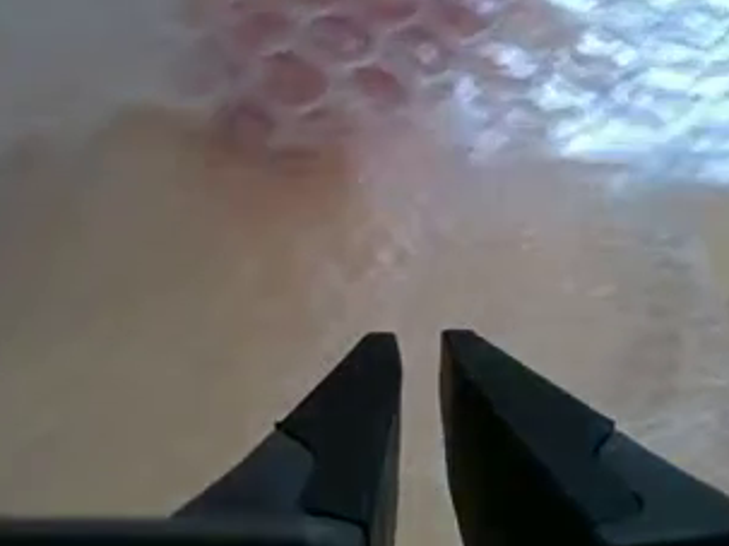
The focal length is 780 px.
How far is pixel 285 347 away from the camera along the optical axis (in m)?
0.189

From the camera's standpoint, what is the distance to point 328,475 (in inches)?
2.61

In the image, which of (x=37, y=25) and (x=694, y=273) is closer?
(x=37, y=25)

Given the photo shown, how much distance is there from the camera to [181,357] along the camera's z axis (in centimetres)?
17.7

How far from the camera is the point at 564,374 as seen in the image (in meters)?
0.218

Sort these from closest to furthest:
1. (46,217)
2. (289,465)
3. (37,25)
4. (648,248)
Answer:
(289,465)
(46,217)
(37,25)
(648,248)

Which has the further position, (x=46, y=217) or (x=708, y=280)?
(x=708, y=280)

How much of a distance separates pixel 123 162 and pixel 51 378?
0.207 feet

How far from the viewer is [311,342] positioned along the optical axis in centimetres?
19.3

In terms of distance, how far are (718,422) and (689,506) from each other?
0.610 feet

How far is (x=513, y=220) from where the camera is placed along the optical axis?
0.244 meters

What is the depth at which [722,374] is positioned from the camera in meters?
0.243

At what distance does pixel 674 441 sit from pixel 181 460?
0.446 ft

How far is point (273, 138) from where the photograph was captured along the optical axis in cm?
22.4

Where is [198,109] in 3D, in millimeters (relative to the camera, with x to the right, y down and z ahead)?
(-47, -47, 218)

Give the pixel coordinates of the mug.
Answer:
(345, 18)

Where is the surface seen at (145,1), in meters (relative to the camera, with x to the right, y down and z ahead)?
(-0.068, -0.084, 0.234)

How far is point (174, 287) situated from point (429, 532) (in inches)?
3.22
